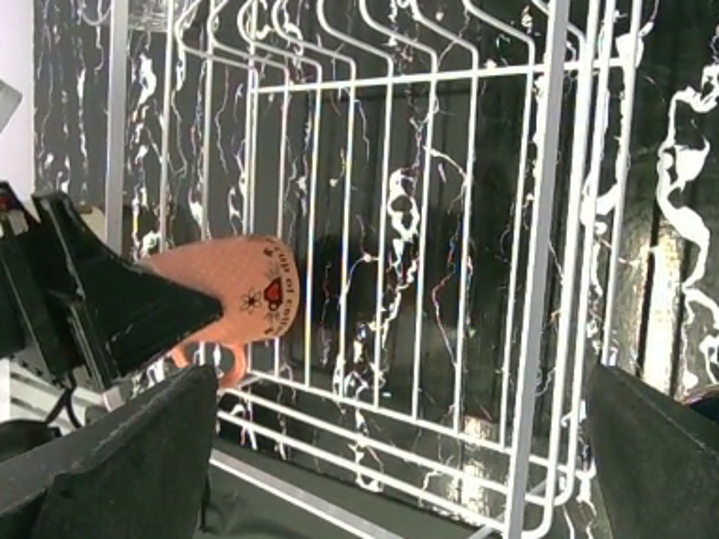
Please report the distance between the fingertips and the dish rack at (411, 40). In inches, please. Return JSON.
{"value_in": 13.0}
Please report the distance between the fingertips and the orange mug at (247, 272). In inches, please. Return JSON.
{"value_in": 11.6}
